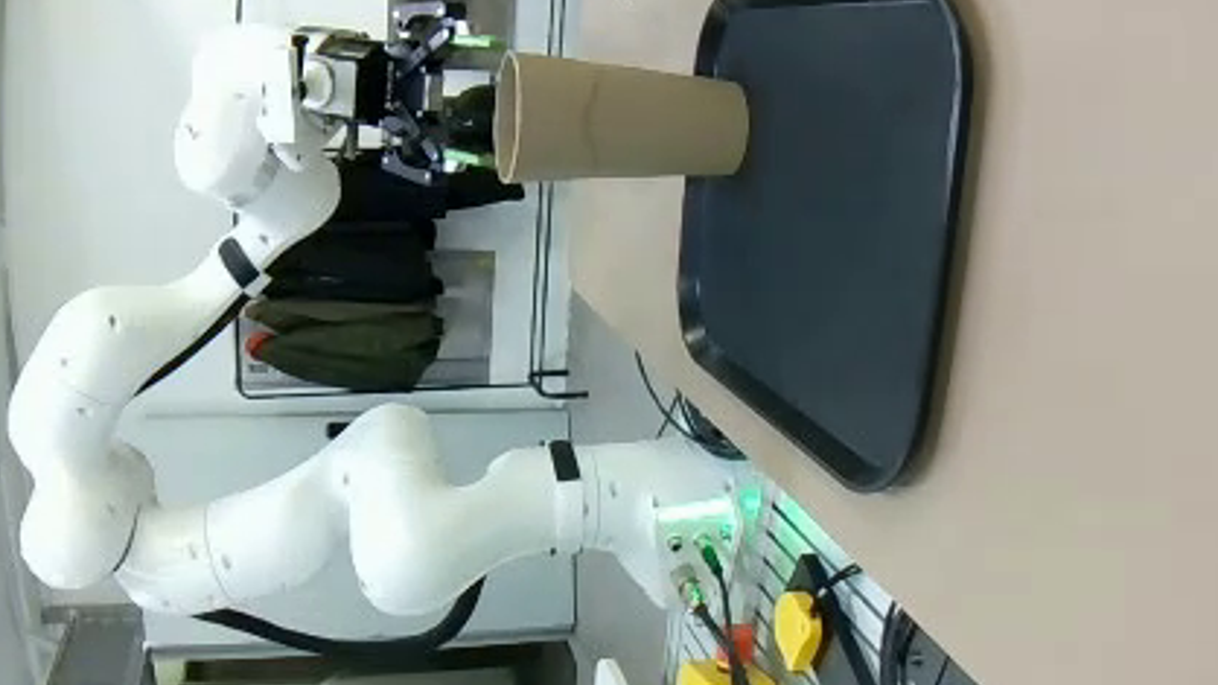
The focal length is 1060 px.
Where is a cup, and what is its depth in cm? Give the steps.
Position in the image: (575, 118)
Opposite edges: (622, 68), (622, 176)
Span in the image = 176 - 68 = 108 px
True span ≈ 7.0 cm
Distance from the camera = focal length · true span / span in the image = 1060 · 7.0 / 108 = 68.7 cm
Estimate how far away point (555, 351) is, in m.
4.59
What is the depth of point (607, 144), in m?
0.64
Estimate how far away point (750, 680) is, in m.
1.00
